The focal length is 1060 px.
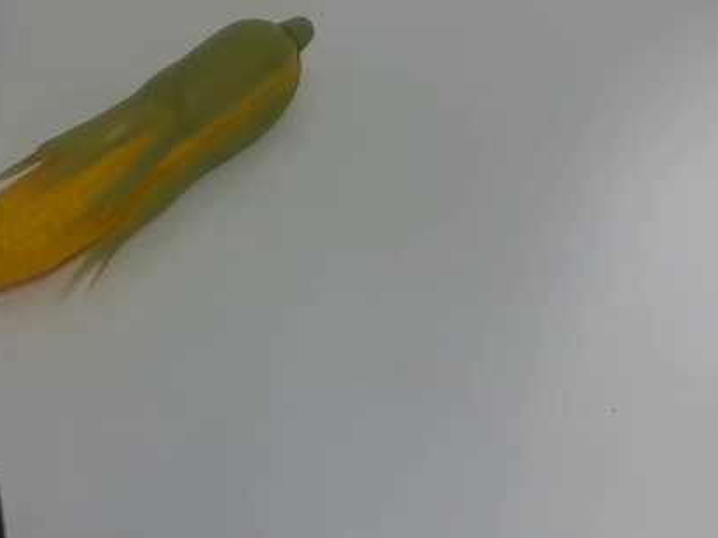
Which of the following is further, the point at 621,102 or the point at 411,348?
the point at 621,102

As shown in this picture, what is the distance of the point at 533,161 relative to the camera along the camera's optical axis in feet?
1.663

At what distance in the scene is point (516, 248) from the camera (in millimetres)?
474

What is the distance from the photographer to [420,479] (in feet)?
1.323

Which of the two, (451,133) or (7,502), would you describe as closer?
(7,502)

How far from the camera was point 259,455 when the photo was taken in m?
0.407

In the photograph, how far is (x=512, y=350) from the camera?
441 mm

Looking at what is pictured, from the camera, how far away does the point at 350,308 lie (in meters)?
0.450

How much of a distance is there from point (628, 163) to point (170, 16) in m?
0.246

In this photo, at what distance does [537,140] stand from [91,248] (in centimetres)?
21.6

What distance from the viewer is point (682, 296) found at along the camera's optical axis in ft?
1.514

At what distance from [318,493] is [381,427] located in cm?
3.7

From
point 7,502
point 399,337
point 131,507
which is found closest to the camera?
point 7,502

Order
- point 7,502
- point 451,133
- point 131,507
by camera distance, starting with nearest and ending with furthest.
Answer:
point 7,502
point 131,507
point 451,133

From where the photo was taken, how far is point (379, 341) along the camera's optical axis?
1.444 ft

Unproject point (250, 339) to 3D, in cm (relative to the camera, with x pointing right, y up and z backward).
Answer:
(-4.5, -2.9, -43.8)

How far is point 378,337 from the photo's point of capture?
441 millimetres

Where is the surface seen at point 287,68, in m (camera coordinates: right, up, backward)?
(-0.033, 0.091, -0.487)

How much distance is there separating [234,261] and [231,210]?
29 mm

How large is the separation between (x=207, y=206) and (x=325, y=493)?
0.492 feet

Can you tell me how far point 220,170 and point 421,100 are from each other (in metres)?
0.109

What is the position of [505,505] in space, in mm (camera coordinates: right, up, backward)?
(55, -89, -398)

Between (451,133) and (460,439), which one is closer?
(460,439)
